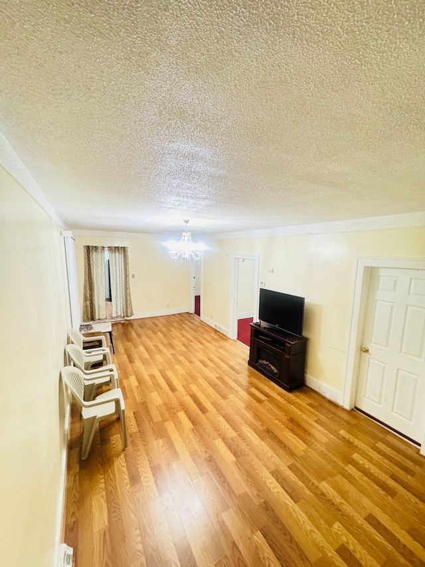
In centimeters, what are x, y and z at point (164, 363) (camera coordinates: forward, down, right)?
(412, 145, -87)

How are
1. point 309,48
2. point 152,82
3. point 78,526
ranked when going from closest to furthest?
point 309,48 < point 152,82 < point 78,526

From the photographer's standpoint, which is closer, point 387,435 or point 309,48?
point 309,48

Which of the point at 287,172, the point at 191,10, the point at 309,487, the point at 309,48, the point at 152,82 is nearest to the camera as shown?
the point at 191,10

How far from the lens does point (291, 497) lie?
1921mm

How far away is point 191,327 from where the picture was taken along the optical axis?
6.03 metres

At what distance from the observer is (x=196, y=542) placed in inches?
63.7

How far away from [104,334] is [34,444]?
4386 millimetres

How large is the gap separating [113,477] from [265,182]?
9.09 ft

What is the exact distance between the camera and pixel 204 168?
4.17 feet

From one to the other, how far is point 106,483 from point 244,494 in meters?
1.21

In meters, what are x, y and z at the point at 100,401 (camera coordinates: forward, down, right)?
(2.41, 1.25, -1.18)

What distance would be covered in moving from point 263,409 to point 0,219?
3193 mm

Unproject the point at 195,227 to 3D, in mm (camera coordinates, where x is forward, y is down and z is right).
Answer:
(4484, -1095, -332)

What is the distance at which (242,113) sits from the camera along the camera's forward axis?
2.51 ft

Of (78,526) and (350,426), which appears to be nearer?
(78,526)

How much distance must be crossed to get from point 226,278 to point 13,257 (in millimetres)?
4583

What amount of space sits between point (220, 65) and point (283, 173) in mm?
866

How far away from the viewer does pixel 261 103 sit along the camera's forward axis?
0.71 m

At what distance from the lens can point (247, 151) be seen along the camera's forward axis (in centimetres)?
105

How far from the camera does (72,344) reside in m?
3.08

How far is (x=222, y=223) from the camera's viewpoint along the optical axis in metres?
3.67

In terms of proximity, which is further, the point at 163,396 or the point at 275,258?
the point at 275,258
